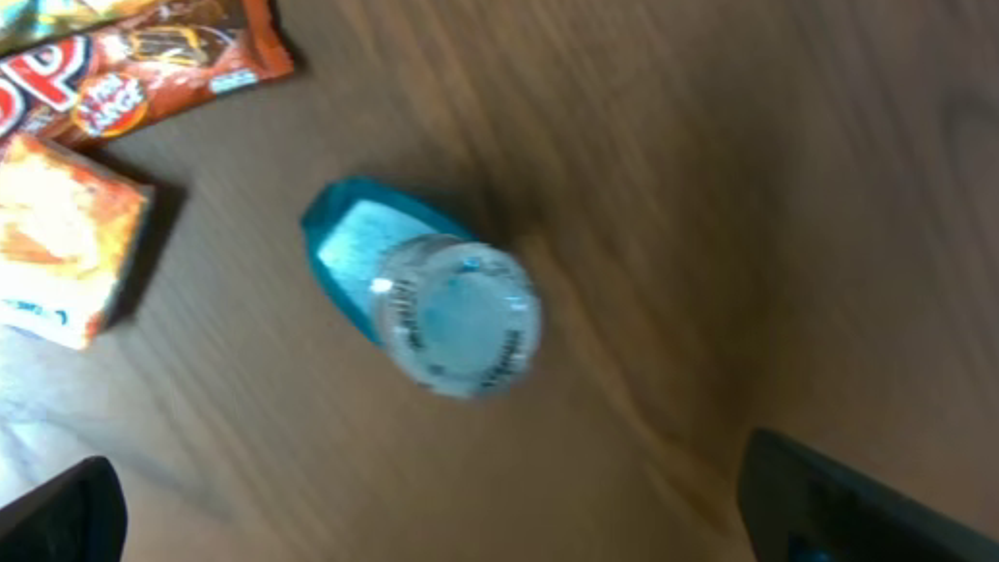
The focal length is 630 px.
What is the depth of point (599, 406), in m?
0.327
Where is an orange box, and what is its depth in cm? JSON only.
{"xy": [53, 236], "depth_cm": 24.7}
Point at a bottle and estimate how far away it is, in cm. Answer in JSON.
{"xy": [428, 292], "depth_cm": 12.4}
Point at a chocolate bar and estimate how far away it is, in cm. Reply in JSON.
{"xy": [53, 87], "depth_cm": 24.5}
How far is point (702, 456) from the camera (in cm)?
34.2
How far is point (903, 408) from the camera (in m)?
0.362
